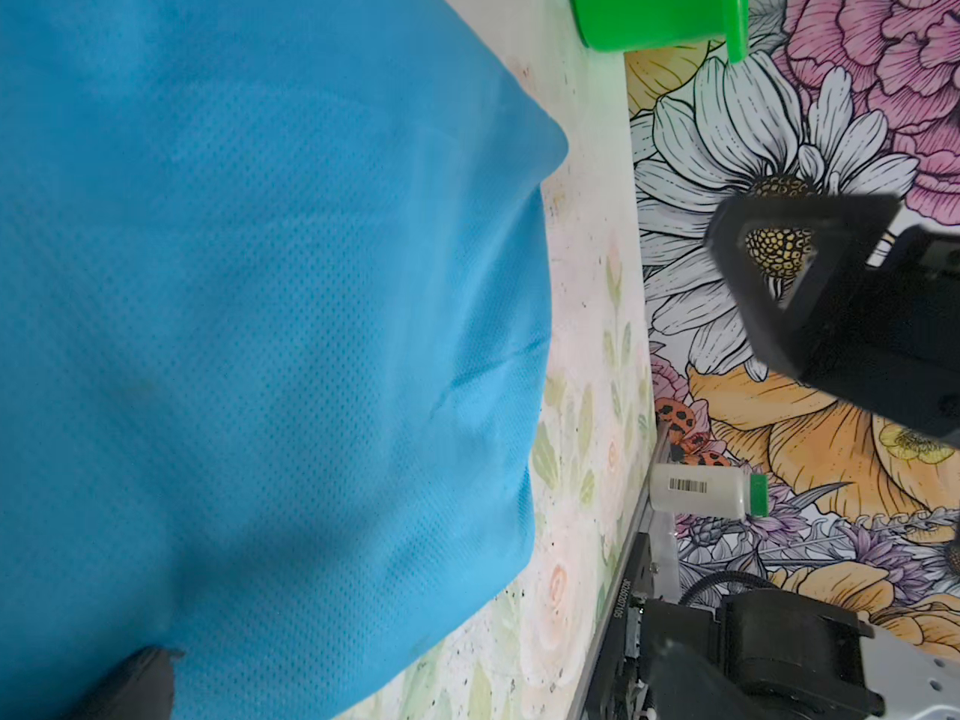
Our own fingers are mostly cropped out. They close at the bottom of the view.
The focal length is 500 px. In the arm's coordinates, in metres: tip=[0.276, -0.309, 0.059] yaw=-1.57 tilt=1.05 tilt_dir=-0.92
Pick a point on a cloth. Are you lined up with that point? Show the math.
Cloth: pixel (176, 254)
Going straight down, the gripper lands at: (312, 651)
Error right in the picture ≈ -0.036 m
Error up in the picture ≈ 0.071 m
Picture right, in the arm's axes = (cos(yaw), sin(yaw)) = (cos(-1.57), sin(-1.57)) = (0.001, -1.000)
Picture up, in the arm's axes = (-sin(yaw), cos(yaw)) = (1.000, 0.001)
Move = error right × picture right + error up × picture up = -0.036 × (0.001, -1.000) + 0.071 × (1.000, 0.001) = (0.071, 0.036) m
Goal = tip + move = (0.276, -0.309) + (0.071, 0.036) = (0.347, -0.273) m
Distance to move = √(0.071² + 0.036²) = 0.080 m
Lined up (within 0.02 m)? 0.080 ≥ 0.02, so no
